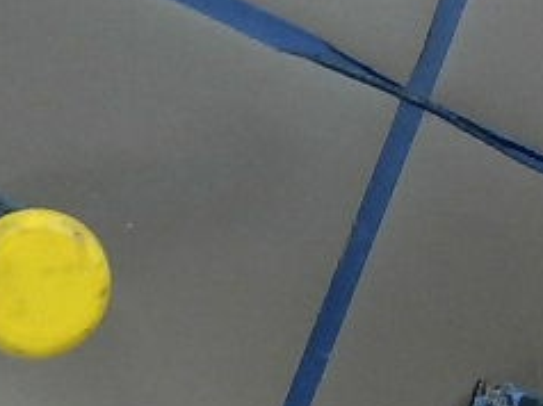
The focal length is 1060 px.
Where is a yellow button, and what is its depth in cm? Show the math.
Location: (37, 270)
Endpoints: (35, 208), (35, 356)
Span in pixels = 356 − 208 = 148 px
Actual span ≈ 3.7 cm
Distance = focal length × actual span ÷ span in pixels = 1060 × 3.7 ÷ 148 = 26.5 cm
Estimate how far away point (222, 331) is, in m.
0.365
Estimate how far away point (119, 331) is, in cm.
35.4
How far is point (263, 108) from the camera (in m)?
0.357
